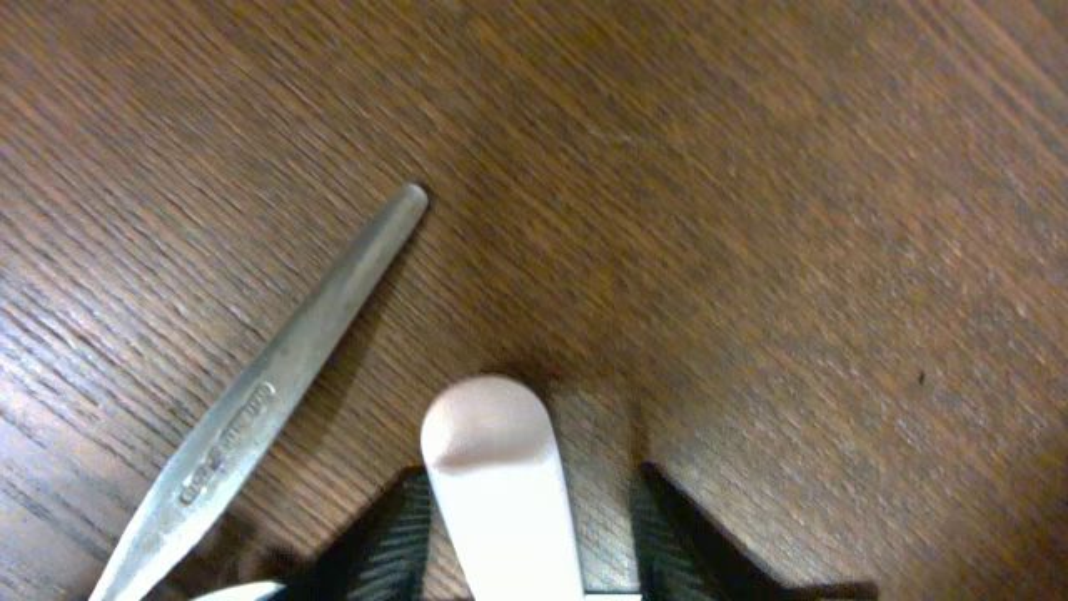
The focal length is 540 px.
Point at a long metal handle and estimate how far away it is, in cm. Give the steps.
Location: (206, 473)
Opposite edges: (237, 380), (286, 417)
Apparent size = sqrt((286 - 237)^2 + (417 - 380)^2) = 61 px
True size ≈ 1.0 cm
Depth = focal length * true size / apparent size = 540 * 1.0 / 61 = 8.9 cm
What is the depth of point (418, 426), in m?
0.10
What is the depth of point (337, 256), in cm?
9.2
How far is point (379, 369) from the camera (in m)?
0.10
